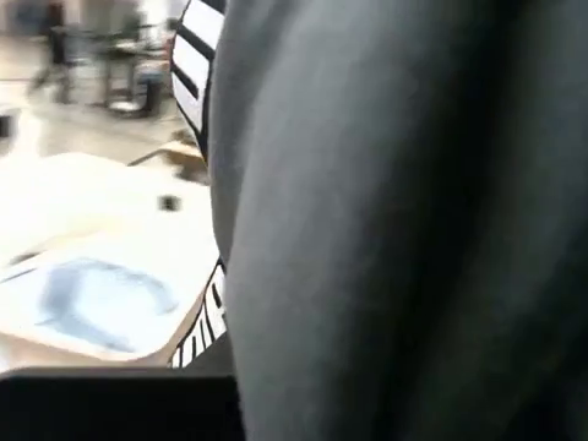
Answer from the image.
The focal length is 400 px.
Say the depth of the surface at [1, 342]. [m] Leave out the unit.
0.254
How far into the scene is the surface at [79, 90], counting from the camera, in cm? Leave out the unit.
414.6
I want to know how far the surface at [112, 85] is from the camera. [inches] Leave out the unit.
163.8
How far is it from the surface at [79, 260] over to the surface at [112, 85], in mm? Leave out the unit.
4428
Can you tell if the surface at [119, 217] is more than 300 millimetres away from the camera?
yep
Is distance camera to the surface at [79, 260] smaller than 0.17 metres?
nope
